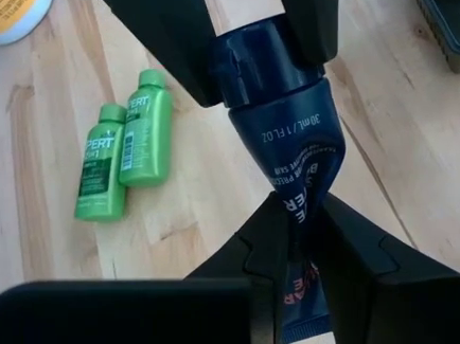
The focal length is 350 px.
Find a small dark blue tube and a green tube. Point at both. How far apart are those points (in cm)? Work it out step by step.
Small dark blue tube: pixel (273, 86), depth ≈ 8.1 cm
Green tube: pixel (100, 206), depth ≈ 26.2 cm
Offset in the image plane ≈ 14.4 cm
Depth offset = 26.2 - 8.1 = 18.1 cm
Total distance = √(offset in the image plane² + depth offset²) = √(14.4² + 18.1²) = 23.1 cm
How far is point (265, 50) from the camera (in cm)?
8.0
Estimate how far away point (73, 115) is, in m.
0.336
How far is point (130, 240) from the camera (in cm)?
27.3
